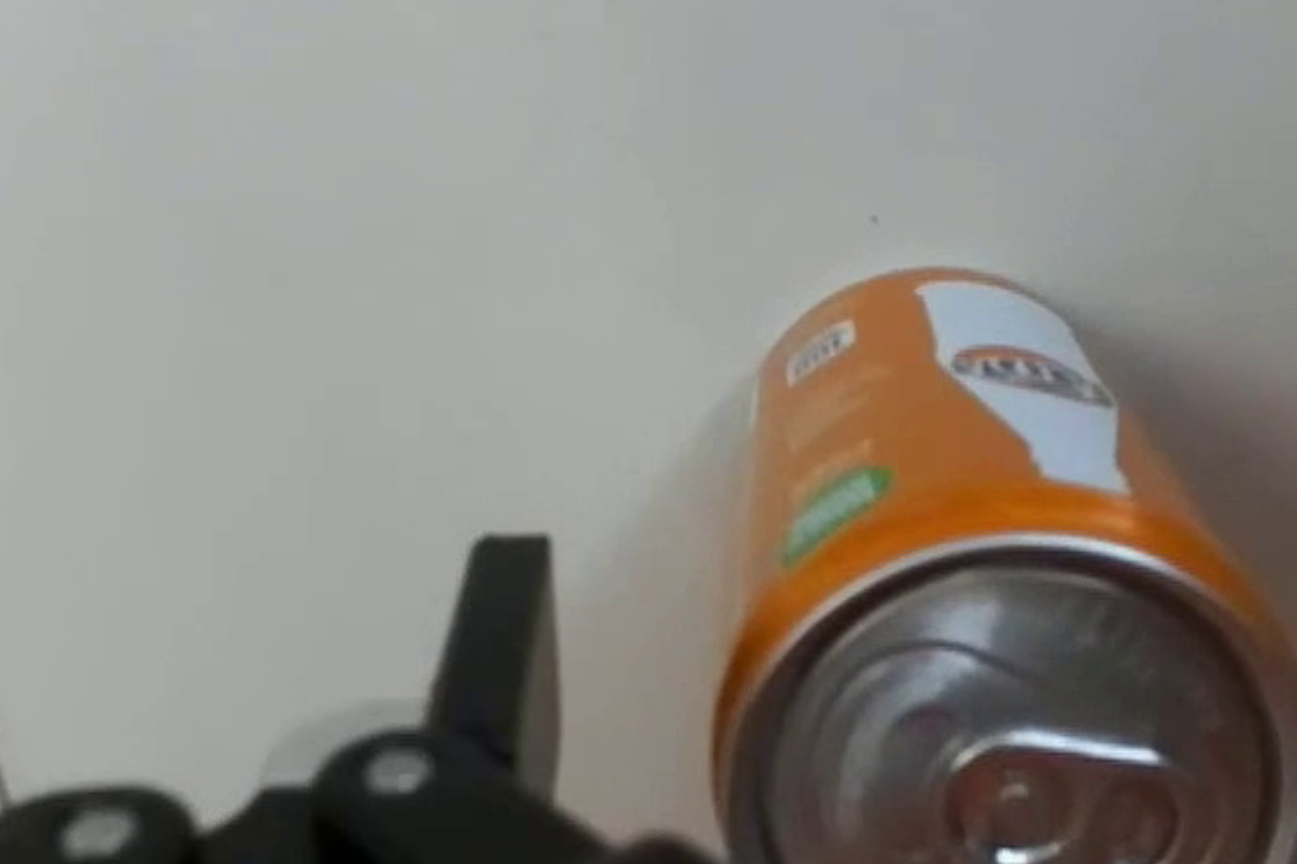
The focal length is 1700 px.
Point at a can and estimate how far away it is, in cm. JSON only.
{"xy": [1010, 693], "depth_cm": 14.9}
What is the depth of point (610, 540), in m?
0.256
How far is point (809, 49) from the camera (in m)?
0.234
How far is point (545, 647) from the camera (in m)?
0.144
